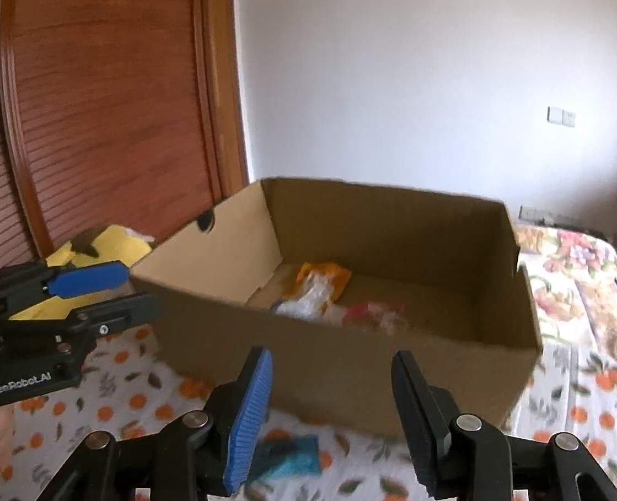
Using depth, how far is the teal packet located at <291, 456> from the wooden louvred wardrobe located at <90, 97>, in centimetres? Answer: 90.7cm
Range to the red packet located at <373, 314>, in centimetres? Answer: 28.8cm
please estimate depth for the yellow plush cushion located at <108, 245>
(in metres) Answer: 0.615m
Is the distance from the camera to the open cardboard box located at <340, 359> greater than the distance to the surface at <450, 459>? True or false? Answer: true
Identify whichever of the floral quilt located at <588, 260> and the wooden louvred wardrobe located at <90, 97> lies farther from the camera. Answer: the floral quilt
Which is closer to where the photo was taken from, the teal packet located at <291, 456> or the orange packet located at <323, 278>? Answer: the teal packet
